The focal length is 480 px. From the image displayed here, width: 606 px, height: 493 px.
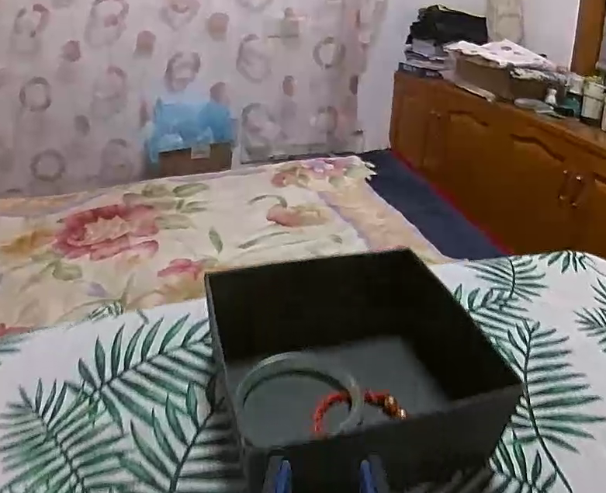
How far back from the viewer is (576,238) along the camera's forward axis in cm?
137.0

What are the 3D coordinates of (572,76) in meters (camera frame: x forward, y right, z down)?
(1.621, 1.042, -0.742)

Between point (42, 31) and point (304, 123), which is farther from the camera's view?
point (304, 123)

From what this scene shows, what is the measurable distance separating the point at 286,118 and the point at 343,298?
1957mm

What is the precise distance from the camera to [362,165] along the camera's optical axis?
149.1cm

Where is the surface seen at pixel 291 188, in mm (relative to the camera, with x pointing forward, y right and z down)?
(1324, -33, -163)

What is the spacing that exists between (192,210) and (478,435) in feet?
3.539

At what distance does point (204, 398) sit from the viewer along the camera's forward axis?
255 millimetres

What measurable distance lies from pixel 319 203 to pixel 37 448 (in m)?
1.074

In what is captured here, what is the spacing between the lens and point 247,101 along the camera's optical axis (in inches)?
81.36

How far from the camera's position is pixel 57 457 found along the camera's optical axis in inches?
8.35

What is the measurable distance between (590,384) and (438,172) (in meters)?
1.873

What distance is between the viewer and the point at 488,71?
5.455ft

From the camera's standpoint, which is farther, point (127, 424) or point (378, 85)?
point (378, 85)

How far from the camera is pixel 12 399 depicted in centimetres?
24.6

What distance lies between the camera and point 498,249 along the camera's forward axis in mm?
1047

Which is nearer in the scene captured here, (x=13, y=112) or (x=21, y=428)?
(x=21, y=428)

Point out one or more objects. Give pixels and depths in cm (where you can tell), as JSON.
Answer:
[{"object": "black open box", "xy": [327, 297], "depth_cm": 29.0}, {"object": "red bead bracelet", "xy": [335, 407]}, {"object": "wooden cabinet", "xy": [560, 165], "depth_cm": 140.2}, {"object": "green bangle", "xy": [285, 367]}, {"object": "floral bedspread", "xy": [142, 234], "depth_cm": 107.6}]
